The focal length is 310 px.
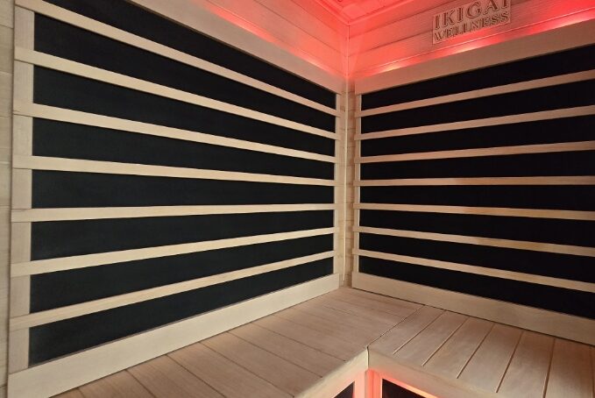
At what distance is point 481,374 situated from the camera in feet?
3.75

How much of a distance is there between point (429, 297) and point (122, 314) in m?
1.59

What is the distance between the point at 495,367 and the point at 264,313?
3.38 feet

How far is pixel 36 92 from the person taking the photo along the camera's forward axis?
961mm

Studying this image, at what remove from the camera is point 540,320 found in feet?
4.94

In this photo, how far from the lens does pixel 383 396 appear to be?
4.58ft

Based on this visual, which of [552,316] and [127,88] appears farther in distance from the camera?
[552,316]

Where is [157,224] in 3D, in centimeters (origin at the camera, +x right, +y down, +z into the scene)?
(-56, 10, 124)

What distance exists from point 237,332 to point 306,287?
564 millimetres

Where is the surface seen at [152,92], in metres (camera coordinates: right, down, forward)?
(-0.56, -0.41, 1.20)

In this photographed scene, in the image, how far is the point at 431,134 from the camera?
1.85 m

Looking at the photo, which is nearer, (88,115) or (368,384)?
(88,115)

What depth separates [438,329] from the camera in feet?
4.99

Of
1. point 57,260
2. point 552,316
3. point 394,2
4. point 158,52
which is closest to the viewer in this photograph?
point 57,260

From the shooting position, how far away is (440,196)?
5.99ft

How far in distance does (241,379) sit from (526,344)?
1241 mm

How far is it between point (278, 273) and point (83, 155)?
1.09m

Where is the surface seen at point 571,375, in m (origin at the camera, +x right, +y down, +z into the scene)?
(1.02, 0.65, 1.16)

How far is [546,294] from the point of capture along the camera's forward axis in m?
1.51

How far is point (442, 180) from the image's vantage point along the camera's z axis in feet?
5.86

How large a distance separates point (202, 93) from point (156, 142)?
0.32 metres

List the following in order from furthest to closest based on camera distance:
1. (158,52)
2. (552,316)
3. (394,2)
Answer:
1. (394,2)
2. (552,316)
3. (158,52)

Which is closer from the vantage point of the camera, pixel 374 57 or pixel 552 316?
pixel 552 316
